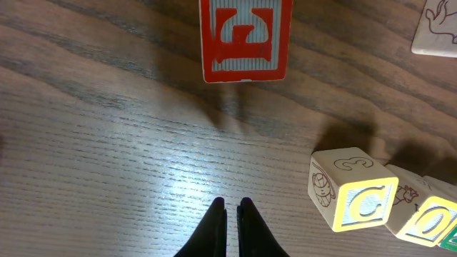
need width of the yellow-edged block at pixel (353, 184)
[inches] Answer in JSON.
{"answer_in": 1.7}
